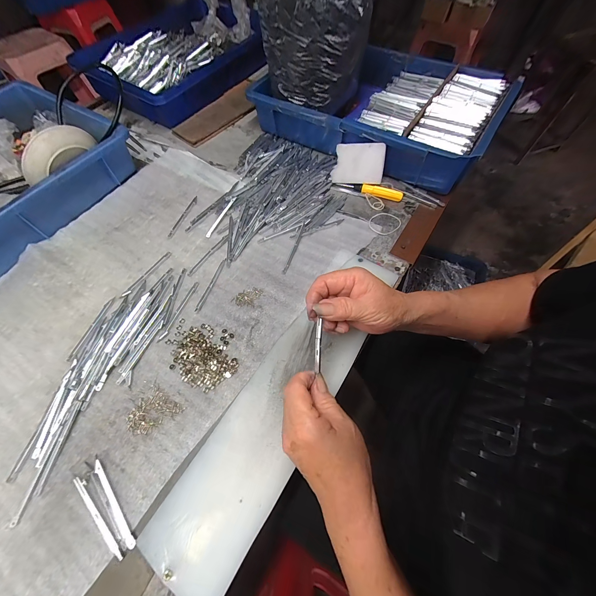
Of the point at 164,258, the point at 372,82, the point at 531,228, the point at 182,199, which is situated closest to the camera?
the point at 164,258

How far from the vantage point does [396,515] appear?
27.9 centimetres

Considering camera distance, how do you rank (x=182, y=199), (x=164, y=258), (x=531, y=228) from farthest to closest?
1. (x=531, y=228)
2. (x=182, y=199)
3. (x=164, y=258)

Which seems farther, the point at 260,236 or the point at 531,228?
the point at 531,228

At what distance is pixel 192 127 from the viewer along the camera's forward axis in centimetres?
54.5

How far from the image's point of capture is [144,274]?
394 mm

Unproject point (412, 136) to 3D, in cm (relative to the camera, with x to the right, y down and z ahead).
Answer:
(18.2, -25.7, 42.5)

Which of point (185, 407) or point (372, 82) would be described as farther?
point (372, 82)

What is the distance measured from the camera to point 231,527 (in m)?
0.25

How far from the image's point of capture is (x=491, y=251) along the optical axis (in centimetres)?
109.3

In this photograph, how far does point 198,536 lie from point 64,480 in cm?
15.5

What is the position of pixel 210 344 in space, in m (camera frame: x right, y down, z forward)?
(-0.112, 0.060, 0.342)

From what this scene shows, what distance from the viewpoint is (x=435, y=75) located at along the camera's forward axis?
50.5 centimetres

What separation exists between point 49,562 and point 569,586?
0.40 metres

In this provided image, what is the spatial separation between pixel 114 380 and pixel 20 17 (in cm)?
185.6

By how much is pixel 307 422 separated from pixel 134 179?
1.722 ft

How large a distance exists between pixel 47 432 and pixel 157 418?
0.373 feet

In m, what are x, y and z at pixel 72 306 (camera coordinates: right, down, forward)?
(-0.314, 0.012, 0.370)

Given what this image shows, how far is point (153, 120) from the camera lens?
0.57m

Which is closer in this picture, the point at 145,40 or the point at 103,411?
the point at 103,411

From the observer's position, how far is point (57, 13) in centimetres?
119.2

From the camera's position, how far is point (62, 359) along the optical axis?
338 mm

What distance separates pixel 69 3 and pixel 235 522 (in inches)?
81.02
